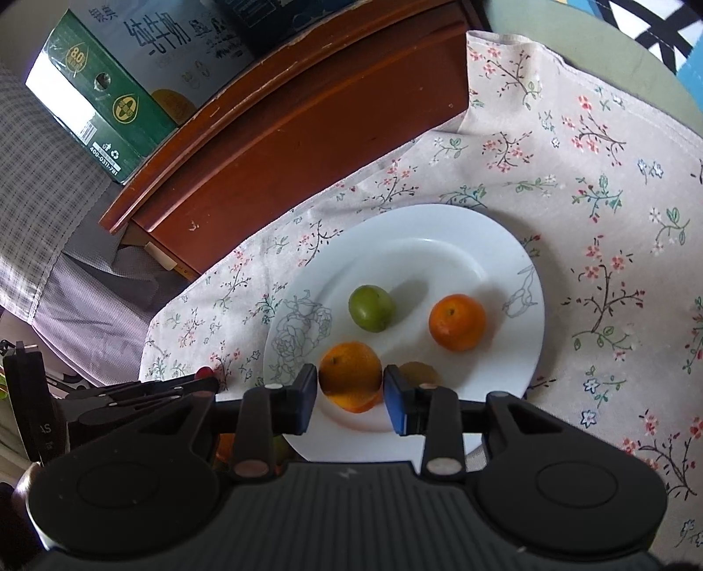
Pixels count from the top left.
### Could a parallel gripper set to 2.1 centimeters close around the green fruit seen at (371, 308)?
No

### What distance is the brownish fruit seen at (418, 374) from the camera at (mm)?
164

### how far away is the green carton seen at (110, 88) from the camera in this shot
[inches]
7.8

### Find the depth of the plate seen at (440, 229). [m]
0.233

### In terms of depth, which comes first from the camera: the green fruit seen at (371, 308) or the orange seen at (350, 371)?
orange

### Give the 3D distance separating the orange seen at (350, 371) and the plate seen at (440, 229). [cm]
14.3

